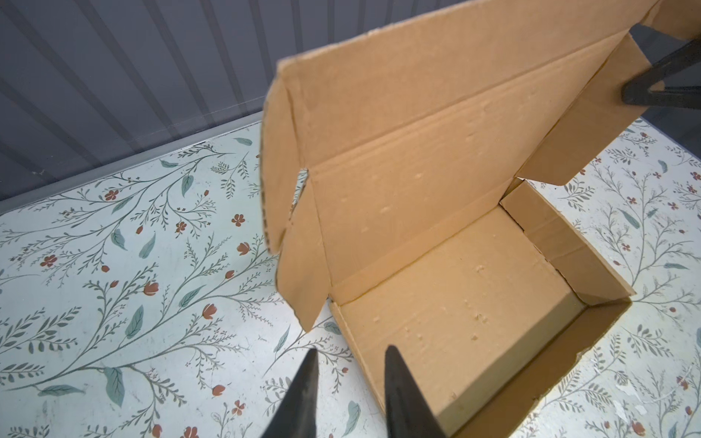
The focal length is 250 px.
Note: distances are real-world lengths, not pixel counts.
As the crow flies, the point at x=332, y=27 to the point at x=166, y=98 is 0.27 m.
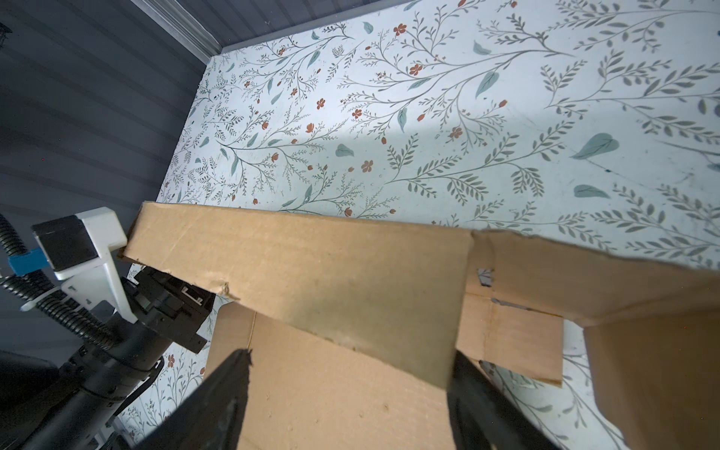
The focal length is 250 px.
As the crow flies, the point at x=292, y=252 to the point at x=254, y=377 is 0.28 m.
